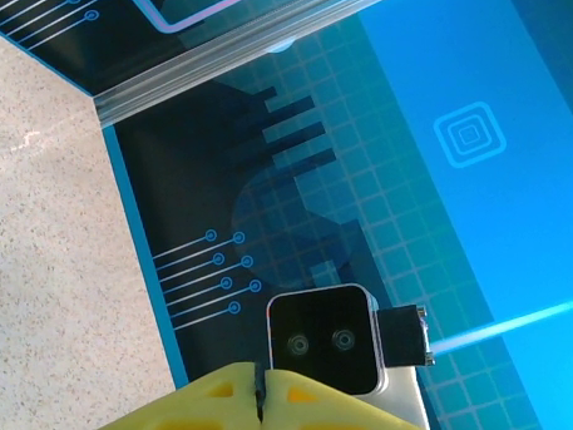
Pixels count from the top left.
<question>How far from the camera would you say the surface at (24, 115) is? Reply in plain English.</question>
<answer>That's 20.4 inches.</answer>
<question>From where this photo was taken, how far away is the surface at (334, 415)? Reply in plain English.</question>
<answer>2.8 inches or so.</answer>
<question>What distance is the surface at (13, 384) from the camera at? Reply in plain English.</question>
<answer>Roughly 14.3 inches.</answer>
